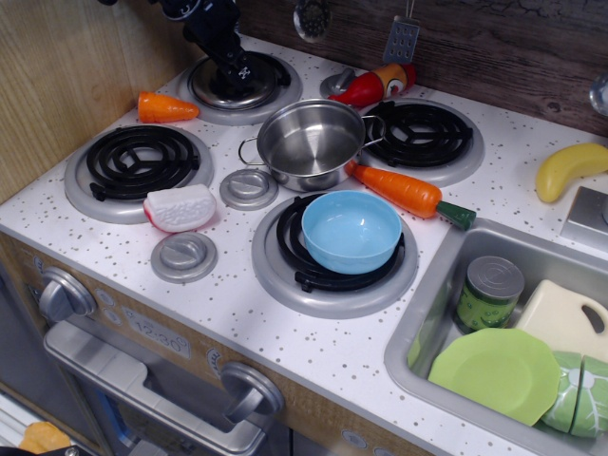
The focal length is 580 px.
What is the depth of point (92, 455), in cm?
26.7
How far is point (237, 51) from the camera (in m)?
0.525
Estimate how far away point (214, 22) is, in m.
0.533
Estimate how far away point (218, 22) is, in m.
0.537
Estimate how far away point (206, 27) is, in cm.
53.1
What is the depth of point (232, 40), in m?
0.529
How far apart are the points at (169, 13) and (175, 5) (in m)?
0.009
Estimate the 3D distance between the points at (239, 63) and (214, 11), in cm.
5.0
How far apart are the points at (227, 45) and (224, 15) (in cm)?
3.0
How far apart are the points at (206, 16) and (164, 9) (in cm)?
3.8
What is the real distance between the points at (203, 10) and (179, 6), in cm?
2.5
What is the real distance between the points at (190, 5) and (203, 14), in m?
0.024
